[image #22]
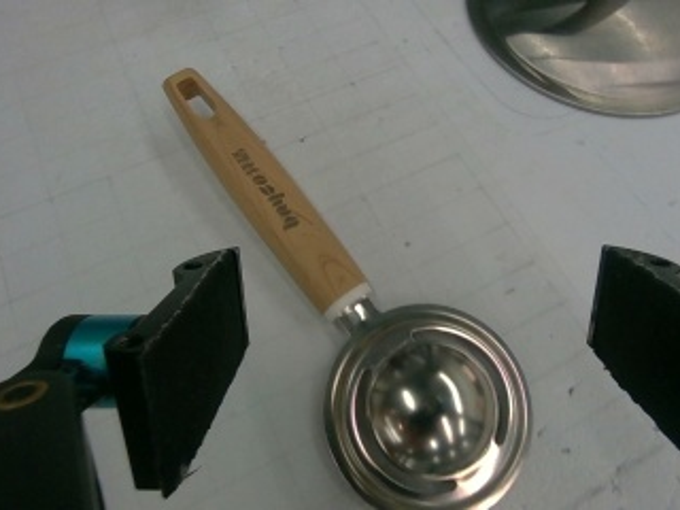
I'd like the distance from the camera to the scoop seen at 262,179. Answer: 176 millimeters
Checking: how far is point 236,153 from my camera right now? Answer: 179 millimeters
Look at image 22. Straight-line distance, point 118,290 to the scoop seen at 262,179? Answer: 71 millimeters
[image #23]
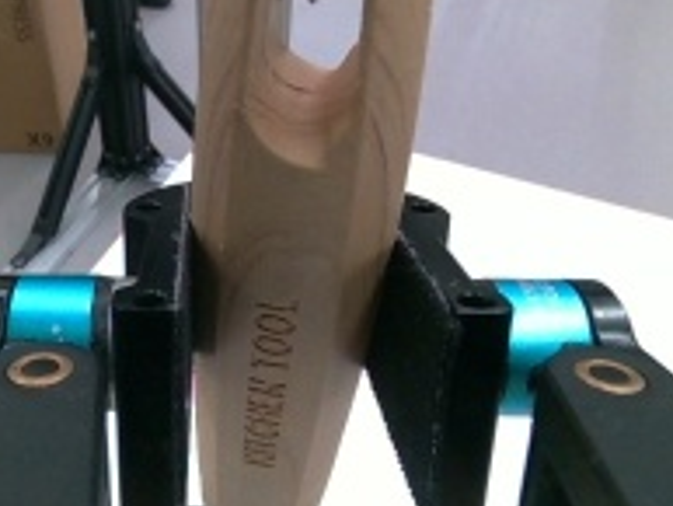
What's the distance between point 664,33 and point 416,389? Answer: 2429 millimeters
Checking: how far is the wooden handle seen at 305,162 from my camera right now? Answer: 82 millimeters
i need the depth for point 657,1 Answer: 2404 millimeters
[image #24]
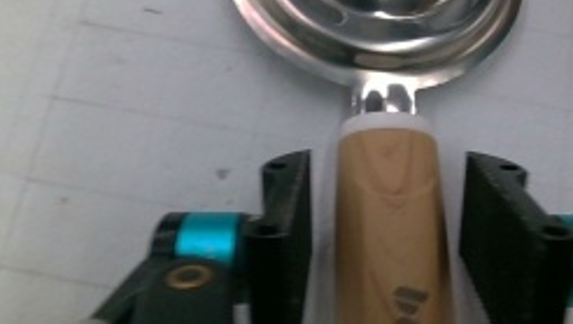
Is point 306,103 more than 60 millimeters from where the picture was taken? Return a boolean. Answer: true
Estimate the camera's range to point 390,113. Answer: 88 millimeters
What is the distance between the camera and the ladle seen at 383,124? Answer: 87 millimeters
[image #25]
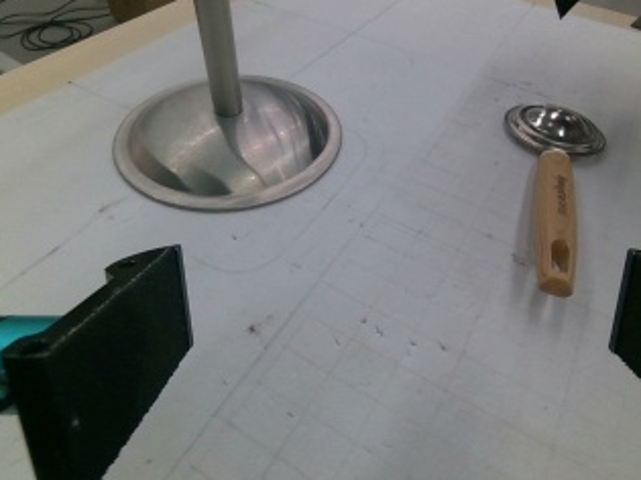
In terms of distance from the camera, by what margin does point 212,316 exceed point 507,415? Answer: 32 millimeters
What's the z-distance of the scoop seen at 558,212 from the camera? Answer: 227 millimeters
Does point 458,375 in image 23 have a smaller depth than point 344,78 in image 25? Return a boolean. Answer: true
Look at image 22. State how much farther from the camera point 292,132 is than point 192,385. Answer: 133 millimeters
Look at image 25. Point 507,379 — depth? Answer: 192 millimeters
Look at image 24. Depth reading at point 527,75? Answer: 117 millimeters
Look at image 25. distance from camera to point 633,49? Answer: 415 millimeters
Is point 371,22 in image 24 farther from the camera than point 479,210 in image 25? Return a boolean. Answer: false
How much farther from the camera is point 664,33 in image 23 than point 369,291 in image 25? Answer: 2036 millimeters
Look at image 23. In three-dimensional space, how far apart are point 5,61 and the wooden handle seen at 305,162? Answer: 1611 millimeters
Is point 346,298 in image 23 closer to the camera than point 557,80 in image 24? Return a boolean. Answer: true
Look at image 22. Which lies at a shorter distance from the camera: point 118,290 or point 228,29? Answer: point 118,290
